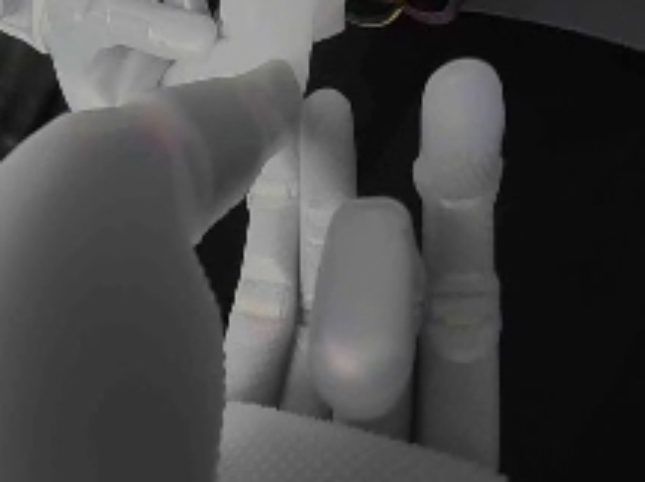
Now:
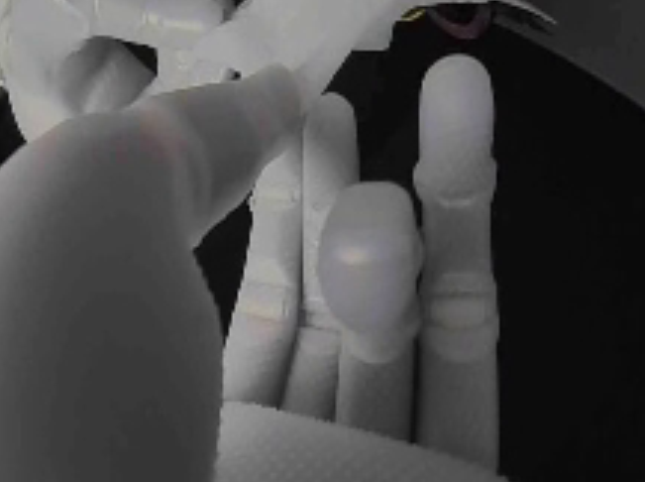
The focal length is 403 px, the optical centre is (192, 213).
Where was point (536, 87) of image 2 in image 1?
[515, 59]
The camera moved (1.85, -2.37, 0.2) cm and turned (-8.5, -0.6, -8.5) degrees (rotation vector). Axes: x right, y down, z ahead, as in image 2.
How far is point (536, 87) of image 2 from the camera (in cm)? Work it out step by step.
In image 1: (515, 59)
Lens distortion: too large to triangulate
Estimated depth ≈ 28.9 cm
